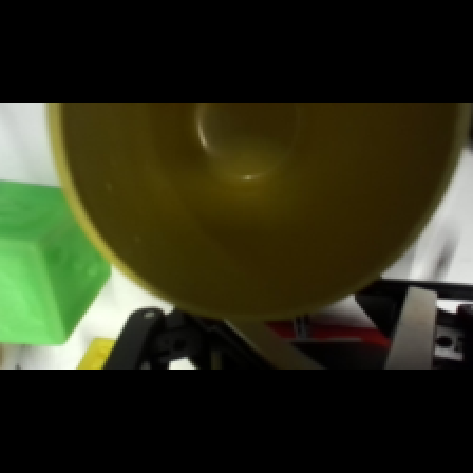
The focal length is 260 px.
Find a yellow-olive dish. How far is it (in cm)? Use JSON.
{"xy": [254, 201], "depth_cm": 11.6}
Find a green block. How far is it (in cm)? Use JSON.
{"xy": [43, 265], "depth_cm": 10.1}
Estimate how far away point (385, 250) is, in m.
0.064
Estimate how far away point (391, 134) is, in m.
0.071
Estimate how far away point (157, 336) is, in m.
0.097
